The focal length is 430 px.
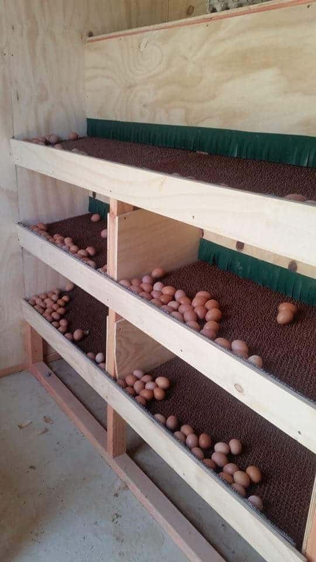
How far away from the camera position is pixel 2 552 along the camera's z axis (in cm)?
113

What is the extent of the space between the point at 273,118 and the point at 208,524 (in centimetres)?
110

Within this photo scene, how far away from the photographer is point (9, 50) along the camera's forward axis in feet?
4.75

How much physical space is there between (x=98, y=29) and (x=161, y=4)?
278 mm

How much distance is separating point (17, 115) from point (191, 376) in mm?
1102

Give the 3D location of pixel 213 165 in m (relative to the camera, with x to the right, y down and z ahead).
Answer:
(0.13, -0.26, 0.97)

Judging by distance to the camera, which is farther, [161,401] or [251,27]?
[161,401]

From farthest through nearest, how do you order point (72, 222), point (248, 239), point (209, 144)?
1. point (72, 222)
2. point (209, 144)
3. point (248, 239)

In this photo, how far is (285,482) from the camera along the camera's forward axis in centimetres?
95

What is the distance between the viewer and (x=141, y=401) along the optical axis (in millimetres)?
1187

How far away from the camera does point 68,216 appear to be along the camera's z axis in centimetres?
179

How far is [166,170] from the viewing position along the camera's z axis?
96 centimetres

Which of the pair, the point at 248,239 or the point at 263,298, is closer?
the point at 248,239

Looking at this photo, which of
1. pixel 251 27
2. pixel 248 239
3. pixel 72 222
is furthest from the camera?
pixel 72 222

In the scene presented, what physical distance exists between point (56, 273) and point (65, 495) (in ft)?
2.83

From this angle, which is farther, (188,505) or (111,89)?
(111,89)

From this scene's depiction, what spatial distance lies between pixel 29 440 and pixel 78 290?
0.63 metres

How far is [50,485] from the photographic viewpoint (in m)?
1.33

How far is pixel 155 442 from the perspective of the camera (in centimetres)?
111

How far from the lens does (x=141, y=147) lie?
1.26m

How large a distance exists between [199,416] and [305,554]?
0.46m

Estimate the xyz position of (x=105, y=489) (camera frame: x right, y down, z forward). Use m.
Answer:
(-0.16, 0.64, 1.32)

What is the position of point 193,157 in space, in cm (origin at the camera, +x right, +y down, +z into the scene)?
(9, -31, 108)
